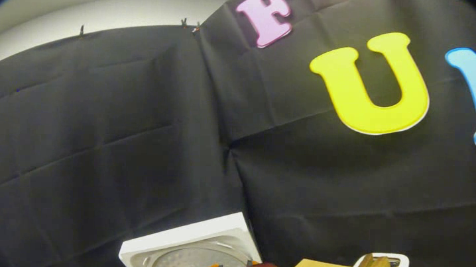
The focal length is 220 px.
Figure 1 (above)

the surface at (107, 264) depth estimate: 64.4 cm
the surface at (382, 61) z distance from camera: 48.8 cm
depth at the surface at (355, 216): 55.8 cm
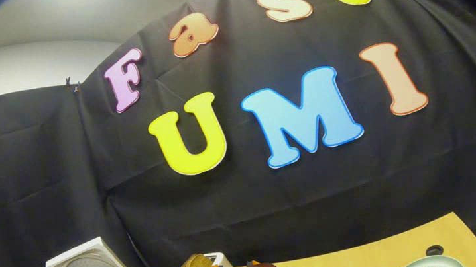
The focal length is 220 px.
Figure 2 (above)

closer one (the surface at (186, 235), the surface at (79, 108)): the surface at (186, 235)
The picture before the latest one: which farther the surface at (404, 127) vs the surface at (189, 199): the surface at (189, 199)
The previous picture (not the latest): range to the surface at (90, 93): 80.6 cm
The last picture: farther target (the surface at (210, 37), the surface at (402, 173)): the surface at (210, 37)
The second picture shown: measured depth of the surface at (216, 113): 81.7 cm
